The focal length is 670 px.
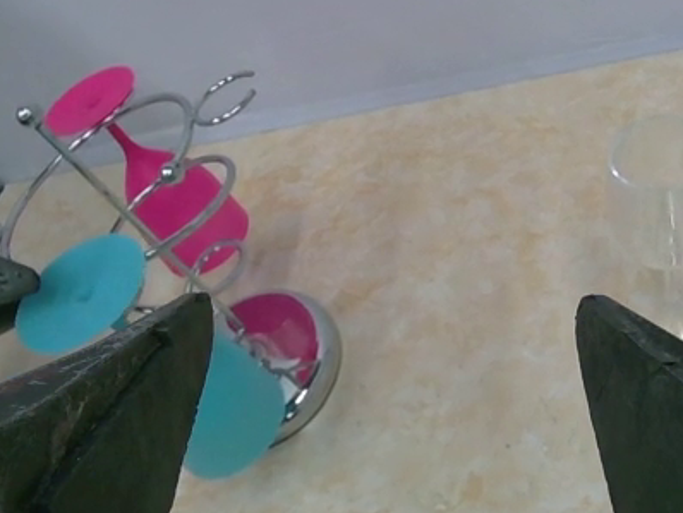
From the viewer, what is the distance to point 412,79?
0.747m

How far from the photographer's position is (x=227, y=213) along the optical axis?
585 millimetres

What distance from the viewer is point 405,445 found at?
0.507 metres

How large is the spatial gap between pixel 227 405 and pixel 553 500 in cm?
22.2

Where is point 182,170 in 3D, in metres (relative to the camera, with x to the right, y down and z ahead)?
(-0.088, -0.049, 0.386)

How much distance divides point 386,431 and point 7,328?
0.889 ft

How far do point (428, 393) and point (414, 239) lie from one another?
0.156 m

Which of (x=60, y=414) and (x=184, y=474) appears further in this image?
(x=184, y=474)

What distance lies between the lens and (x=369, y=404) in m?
0.541

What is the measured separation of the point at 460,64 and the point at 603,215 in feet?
0.848

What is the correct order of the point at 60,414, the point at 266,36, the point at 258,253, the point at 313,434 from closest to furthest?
the point at 60,414
the point at 313,434
the point at 258,253
the point at 266,36

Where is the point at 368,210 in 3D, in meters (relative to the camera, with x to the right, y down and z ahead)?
(0.027, -0.046, 0.667)

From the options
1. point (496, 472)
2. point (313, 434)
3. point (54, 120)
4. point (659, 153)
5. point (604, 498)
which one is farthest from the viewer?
point (313, 434)

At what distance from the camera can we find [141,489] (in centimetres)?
11.7

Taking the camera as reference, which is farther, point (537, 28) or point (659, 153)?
point (537, 28)

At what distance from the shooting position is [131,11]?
74.1cm

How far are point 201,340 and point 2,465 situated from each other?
7.1cm

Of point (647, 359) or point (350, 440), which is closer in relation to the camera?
point (647, 359)

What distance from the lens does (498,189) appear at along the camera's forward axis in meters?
0.616

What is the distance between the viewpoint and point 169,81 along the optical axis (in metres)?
0.816

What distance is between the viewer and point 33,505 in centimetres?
8.4

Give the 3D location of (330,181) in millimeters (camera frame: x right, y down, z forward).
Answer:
(-11, -80, 713)

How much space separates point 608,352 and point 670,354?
0.022 meters
